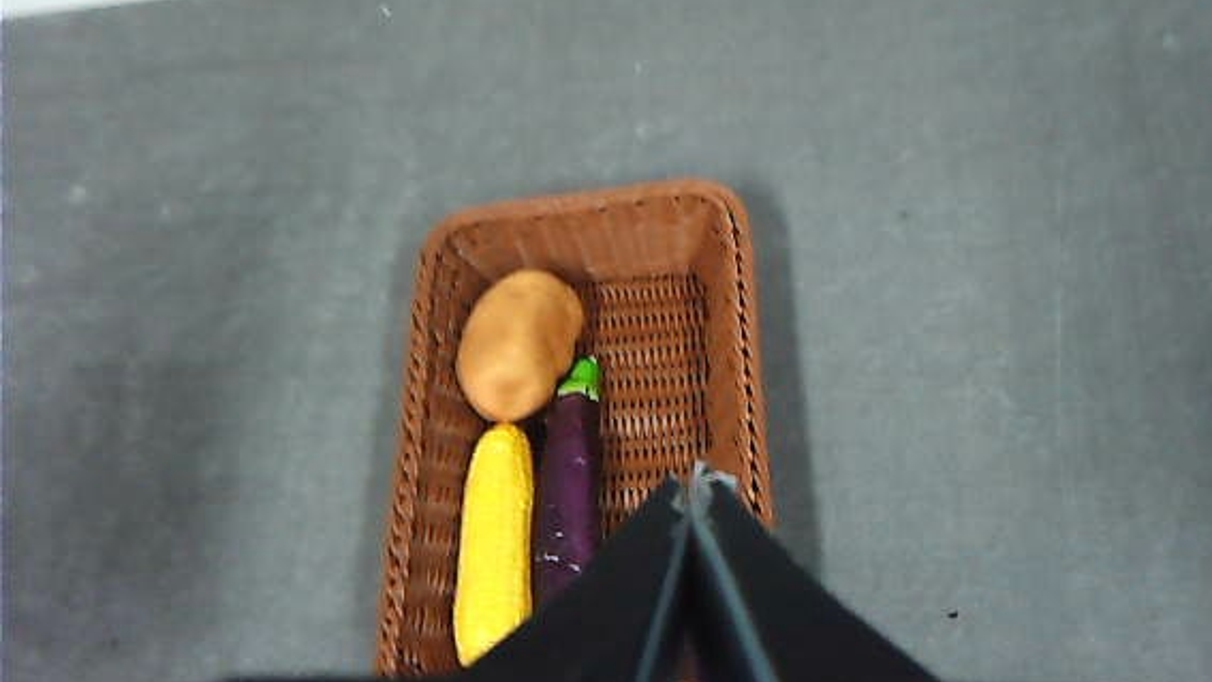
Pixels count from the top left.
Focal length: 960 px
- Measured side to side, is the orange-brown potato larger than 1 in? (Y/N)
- Y.
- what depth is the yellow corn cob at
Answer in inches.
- Approximately 19.3 in.
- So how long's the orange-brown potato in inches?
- Approximately 3.5 in.
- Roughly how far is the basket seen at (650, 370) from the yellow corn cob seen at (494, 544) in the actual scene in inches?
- Approximately 5.5 in.
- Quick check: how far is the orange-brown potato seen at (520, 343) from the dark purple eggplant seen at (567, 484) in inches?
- Approximately 3.2 in.
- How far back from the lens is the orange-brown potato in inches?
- Approximately 20.6 in.
